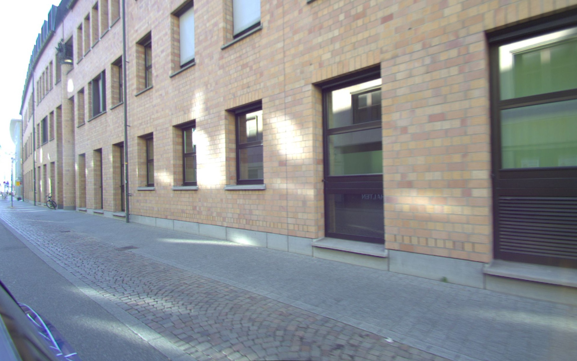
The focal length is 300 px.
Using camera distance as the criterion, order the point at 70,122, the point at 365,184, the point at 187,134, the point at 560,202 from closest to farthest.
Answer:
the point at 560,202
the point at 365,184
the point at 187,134
the point at 70,122

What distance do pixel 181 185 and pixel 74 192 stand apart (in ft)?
47.5

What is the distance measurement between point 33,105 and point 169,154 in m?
30.5

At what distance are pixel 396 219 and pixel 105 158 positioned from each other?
1457 centimetres

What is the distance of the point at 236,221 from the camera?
777 centimetres

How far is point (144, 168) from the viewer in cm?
1242

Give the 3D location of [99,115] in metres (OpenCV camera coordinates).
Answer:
(-9.39, -3.14, 15.25)

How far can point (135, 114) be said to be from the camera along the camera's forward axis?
40.2ft

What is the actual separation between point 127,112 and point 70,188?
11.2 m

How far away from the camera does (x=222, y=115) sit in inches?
322

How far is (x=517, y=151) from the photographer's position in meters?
4.27

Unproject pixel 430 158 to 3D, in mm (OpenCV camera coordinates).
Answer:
(2248, -312, 4600)

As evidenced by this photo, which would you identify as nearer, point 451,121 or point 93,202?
point 451,121

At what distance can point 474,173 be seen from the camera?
4200 millimetres

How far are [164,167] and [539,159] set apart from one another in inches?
394

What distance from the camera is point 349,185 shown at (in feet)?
19.7

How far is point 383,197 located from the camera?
5.78 meters

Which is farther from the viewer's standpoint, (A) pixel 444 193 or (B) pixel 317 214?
(B) pixel 317 214

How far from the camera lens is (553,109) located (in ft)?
13.5

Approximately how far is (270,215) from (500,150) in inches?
177

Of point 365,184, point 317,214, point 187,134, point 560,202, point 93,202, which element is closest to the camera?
point 560,202

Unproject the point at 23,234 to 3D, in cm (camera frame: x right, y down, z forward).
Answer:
(-917, 189, 1057)

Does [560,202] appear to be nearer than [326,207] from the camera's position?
Yes
